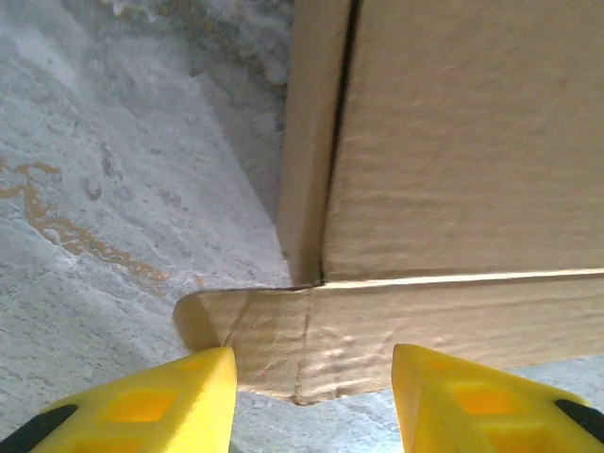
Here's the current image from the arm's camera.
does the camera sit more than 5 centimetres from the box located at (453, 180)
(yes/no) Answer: Yes.
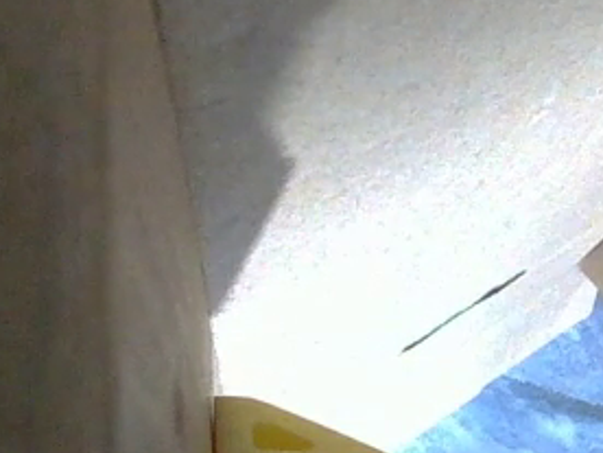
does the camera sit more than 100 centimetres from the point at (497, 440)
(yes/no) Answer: No.
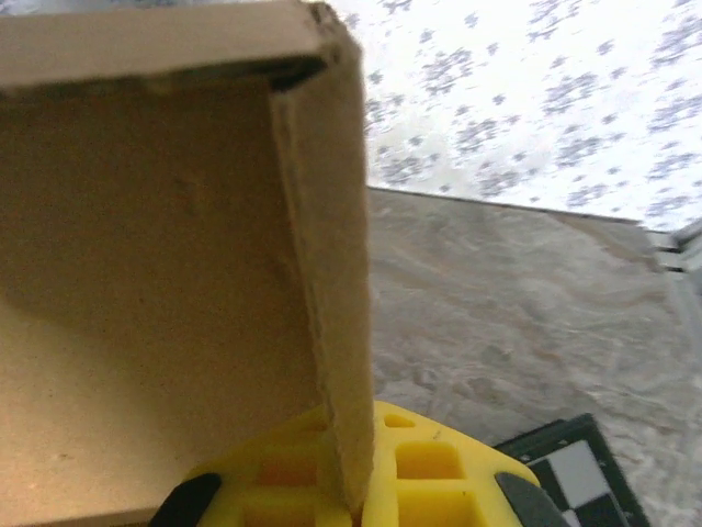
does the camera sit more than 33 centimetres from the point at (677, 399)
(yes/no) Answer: Yes.
